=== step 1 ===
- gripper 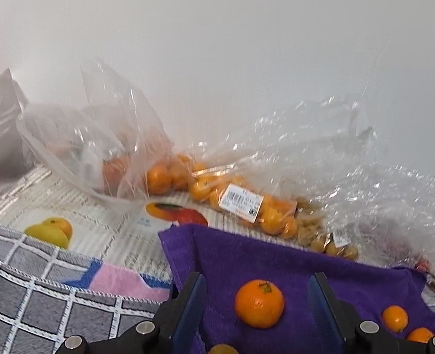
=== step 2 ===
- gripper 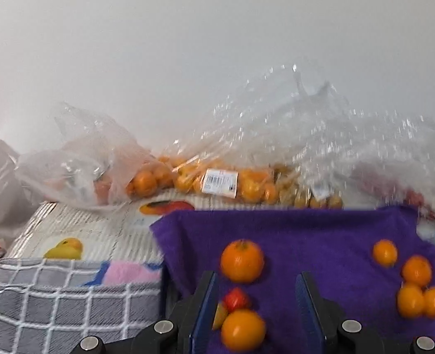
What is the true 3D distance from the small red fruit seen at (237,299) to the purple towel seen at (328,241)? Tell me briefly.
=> approx 16.5 centimetres
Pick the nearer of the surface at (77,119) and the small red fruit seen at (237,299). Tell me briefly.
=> Going with the small red fruit seen at (237,299).
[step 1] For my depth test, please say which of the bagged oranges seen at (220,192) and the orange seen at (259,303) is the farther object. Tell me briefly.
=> The bagged oranges sits farther back.
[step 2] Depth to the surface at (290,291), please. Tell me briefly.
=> Approximately 22.8 centimetres.
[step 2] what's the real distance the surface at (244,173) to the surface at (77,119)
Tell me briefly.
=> Roughly 25.7 centimetres in a straight line.
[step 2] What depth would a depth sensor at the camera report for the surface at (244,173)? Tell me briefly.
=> The depth is 39.8 centimetres.
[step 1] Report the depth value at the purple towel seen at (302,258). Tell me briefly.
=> About 26.6 centimetres from the camera.
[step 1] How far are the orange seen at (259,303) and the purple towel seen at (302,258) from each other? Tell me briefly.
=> Around 10.5 centimetres.
